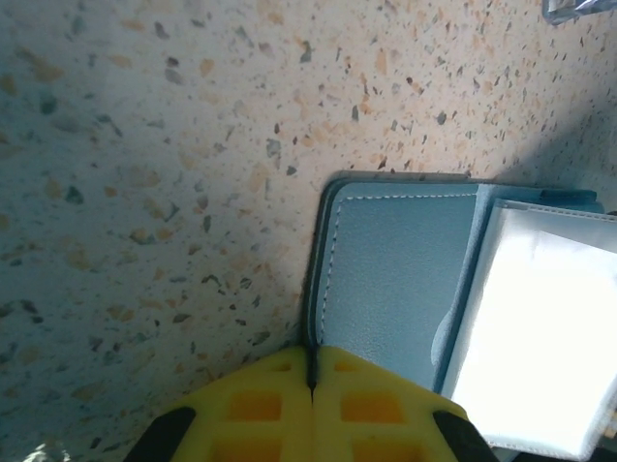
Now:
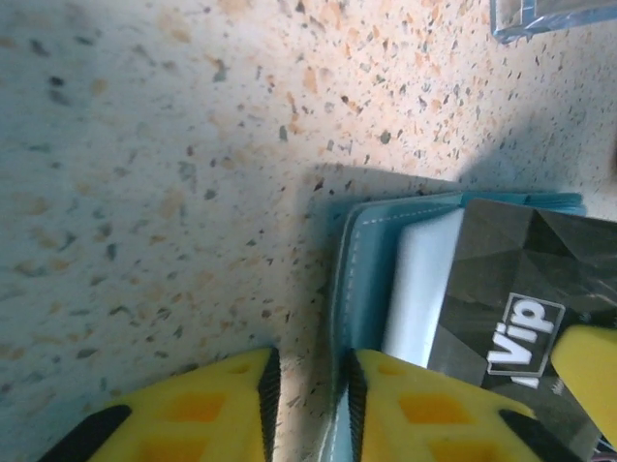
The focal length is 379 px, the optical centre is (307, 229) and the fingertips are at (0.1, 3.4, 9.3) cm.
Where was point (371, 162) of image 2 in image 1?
[428, 142]
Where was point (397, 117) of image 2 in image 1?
[453, 99]
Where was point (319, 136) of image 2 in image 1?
[385, 116]
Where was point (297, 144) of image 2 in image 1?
[367, 124]
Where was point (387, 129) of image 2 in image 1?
[444, 110]
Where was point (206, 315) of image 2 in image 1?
[281, 286]
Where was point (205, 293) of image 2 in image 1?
[281, 265]
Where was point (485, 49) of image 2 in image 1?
[536, 31]
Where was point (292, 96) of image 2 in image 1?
[364, 77]
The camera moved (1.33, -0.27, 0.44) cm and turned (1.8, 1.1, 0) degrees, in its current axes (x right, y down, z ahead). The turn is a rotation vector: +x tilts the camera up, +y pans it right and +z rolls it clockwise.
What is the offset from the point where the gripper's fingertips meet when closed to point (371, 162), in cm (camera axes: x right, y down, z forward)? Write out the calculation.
In image 1: (428, 142)
Lens distortion: small
Without the rotation = (428, 142) rotated by (-1.8, -1.1, 0) degrees = (419, 155)
Shift in x = 419 - 371 = 48 px
Pixels from centre = 419 - 307 = 112 px
Depth = (focal length · move right - pixels from centre · move ahead) / shift = (379 · 1.33 - 112 · 0.44) / 48 = (504.07 - 49.28) / 48 = 454.79 / 48 = 9.5 cm
Right of the camera = (x - centre x) · depth / focal length = (371 - 307) · 9.5 / 379 = 1.6 cm
Down from the camera = (y - centre y) · depth / focal length = (162 - 229) · 9.5 / 379 = -1.7 cm
Offset = (right, down, depth) - fingertips = (1.6, -1.7, 9.5) - (0.1, 3.4, 9.3) = (1.5, -5.1, 0.2) cm
Between the fingers? no
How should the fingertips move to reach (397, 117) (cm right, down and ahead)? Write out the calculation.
In image 1: (453, 99)
Lens distortion: small
Without the rotation = (453, 99) rotated by (-1.8, -1.1, 0) degrees = (443, 113)
Shift in x = 443 - 397 = 46 px
Pixels from centre = 443 - 307 = 136 px
Depth = (focal length · move right - pixels from centre · move ahead) / shift = (379 · 1.33 - 136 · 0.44) / 46 = (504.07 - 59.84) / 46 = 444.23 / 46 = 9.7 cm
Right of the camera = (x - centre x) · depth / focal length = (397 - 307) · 9.7 / 379 = 2.3 cm
Down from the camera = (y - centre y) · depth / focal length = (117 - 229) · 9.7 / 379 = -2.9 cm
Offset = (right, down, depth) - fingertips = (2.3, -2.9, 9.7) - (0.1, 3.4, 9.3) = (2.2, -6.3, 0.4) cm
Between the fingers? no
